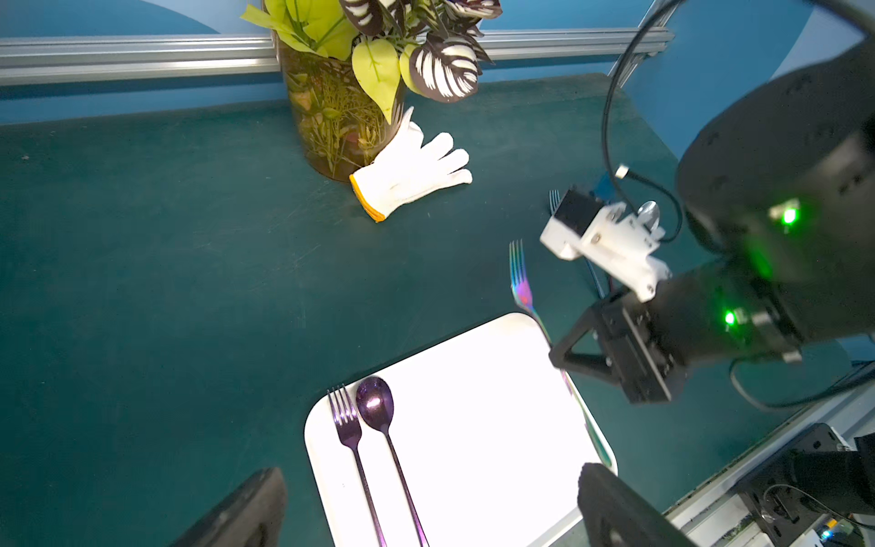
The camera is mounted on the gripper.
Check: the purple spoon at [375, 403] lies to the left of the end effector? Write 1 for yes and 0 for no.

1

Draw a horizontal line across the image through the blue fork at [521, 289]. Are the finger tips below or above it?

below

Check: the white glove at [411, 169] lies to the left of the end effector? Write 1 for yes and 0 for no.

1

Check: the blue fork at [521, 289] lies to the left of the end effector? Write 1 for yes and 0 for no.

0

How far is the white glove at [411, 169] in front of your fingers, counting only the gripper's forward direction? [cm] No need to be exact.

approximately 41 cm

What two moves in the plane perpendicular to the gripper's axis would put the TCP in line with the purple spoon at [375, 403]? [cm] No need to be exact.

6 cm left, 15 cm down

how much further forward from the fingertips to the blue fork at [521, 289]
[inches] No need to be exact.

approximately 12 in

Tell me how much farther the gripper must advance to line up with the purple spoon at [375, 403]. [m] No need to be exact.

approximately 0.18 m

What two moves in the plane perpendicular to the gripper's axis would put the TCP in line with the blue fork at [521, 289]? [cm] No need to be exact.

12 cm right, 10 cm down

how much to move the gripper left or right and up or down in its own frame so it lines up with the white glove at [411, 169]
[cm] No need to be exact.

3 cm left, 4 cm up

